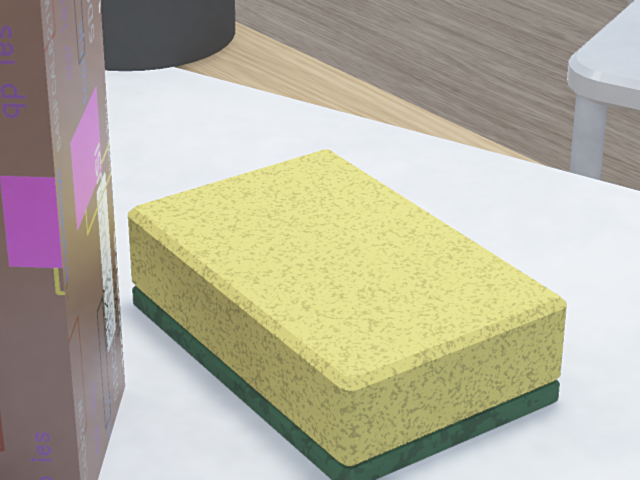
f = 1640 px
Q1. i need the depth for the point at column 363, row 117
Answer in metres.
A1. 0.561 m

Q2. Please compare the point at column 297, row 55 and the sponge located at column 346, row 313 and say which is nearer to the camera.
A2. the sponge located at column 346, row 313

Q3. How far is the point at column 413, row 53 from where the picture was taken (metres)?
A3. 2.635 m

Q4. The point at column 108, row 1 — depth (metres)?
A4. 0.578 m

